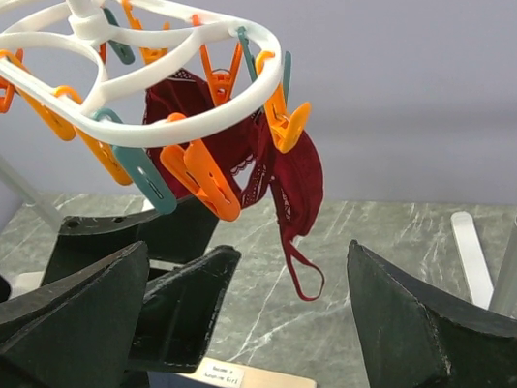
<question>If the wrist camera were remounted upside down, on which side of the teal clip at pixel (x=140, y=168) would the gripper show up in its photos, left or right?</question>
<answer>left</answer>
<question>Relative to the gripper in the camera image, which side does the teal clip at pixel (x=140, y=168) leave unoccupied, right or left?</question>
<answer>right</answer>
